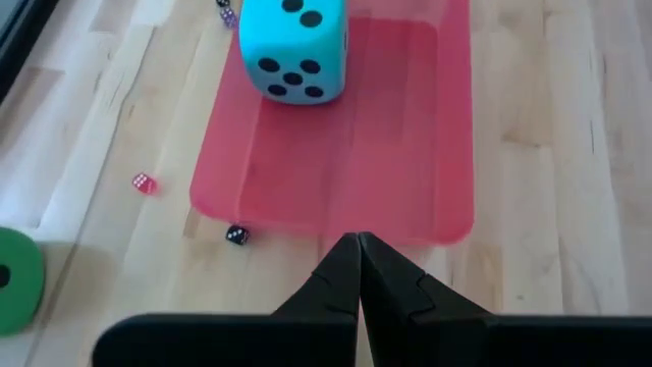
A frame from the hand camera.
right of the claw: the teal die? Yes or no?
no
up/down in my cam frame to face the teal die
up
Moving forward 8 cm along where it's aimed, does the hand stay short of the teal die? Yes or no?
yes
